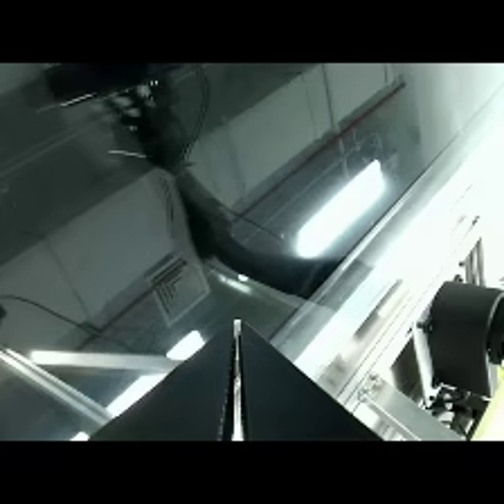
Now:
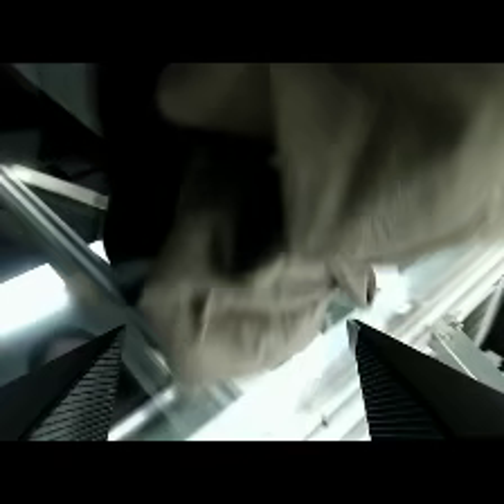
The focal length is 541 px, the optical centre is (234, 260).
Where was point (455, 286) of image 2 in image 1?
[373, 346]
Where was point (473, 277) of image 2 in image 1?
[387, 333]
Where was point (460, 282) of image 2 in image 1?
[376, 341]
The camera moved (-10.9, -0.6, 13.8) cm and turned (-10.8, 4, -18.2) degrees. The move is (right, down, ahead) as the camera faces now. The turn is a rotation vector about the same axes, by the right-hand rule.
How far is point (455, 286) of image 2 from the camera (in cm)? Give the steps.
Same point in image 1: (373, 346)
Lens distortion: small
Without the rotation = (373, 346) rotated by (10.8, -4, 18.2) degrees = (315, 276)
Shift in x = 315 - 455 = -140 px
Pixels from centre = 315 - 234 = 81 px
Depth = (focal length * move right - pixels from centre * move ahead) / shift = (541 * (-10.9) - 81 * 13.8) / (-140) = (-5896.9 - 1117.8) / (-140) = -7014.7 / (-140) = 50.1 cm
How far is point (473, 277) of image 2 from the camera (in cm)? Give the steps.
Same point in image 1: (387, 333)
Lens distortion: small
Without the rotation = (387, 333) rotated by (10.8, -4, 18.2) degrees = (332, 269)
Shift in x = 332 - 473 = -141 px
Pixels from centre = 332 - 234 = 98 px
Depth = (focal length * move right - pixels from centre * move ahead) / shift = (541 * (-10.9) - 98 * 13.8) / (-141) = (-5896.9 - 1352.4) / (-141) = -7249.3 / (-141) = 51.4 cm
